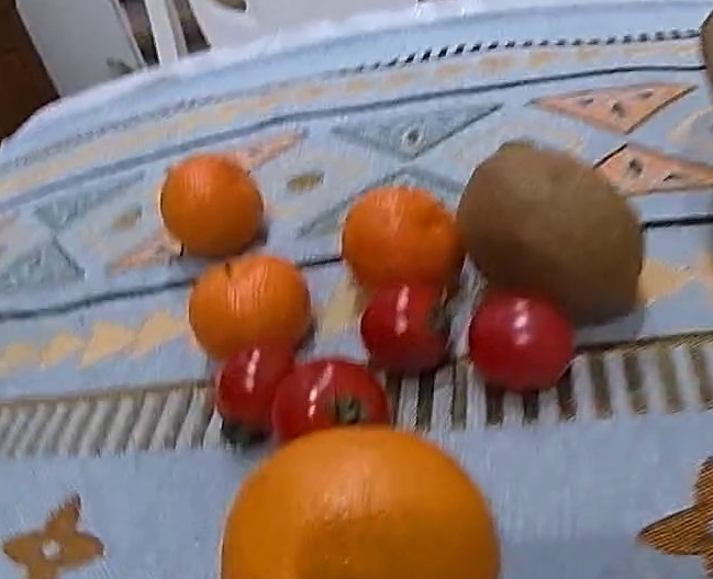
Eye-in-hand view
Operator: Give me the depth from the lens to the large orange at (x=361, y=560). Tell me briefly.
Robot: 11.2 cm from the camera.
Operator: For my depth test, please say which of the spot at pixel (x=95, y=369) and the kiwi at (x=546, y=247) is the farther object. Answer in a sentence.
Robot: It would be the spot at pixel (x=95, y=369).
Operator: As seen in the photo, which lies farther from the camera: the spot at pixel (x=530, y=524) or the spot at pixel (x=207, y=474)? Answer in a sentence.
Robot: The spot at pixel (x=207, y=474) is the farther one.
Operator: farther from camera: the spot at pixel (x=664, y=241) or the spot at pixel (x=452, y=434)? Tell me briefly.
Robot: Looks like the spot at pixel (x=664, y=241).
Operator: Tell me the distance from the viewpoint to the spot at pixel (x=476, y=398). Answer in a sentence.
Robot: The depth is 19.6 cm.
